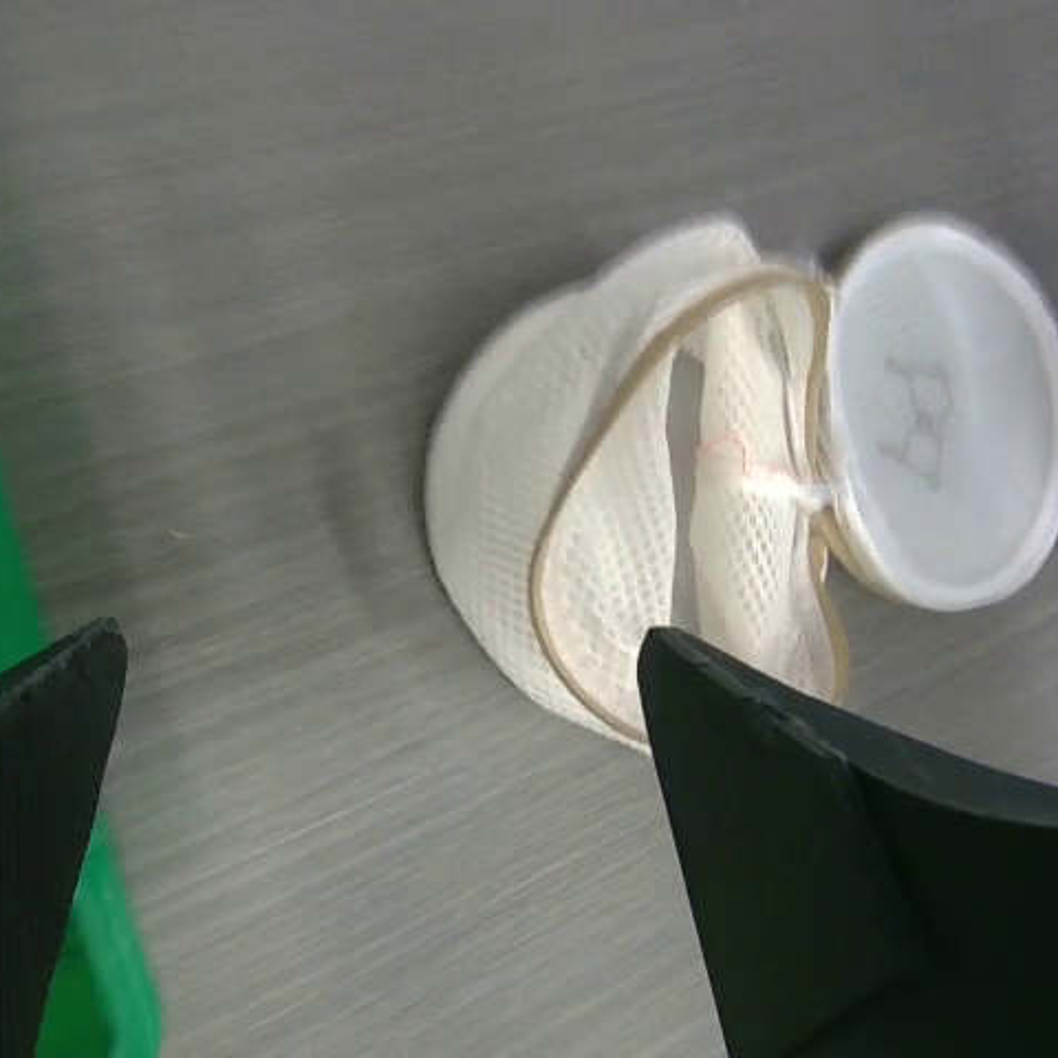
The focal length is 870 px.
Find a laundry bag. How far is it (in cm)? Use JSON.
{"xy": [708, 419], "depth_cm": 29.0}
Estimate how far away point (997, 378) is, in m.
0.379
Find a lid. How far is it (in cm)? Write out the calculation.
Position in the image: (948, 402)
Opposite edges: (949, 219), (949, 609)
Size in the image = 609 - 219 = 390 px
Actual size ~ 16.8 cm
Distance = focal length * actual size / size in the image = 870 * 16.8 / 390 = 37.5 cm
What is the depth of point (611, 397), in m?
0.222
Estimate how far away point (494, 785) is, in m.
0.306
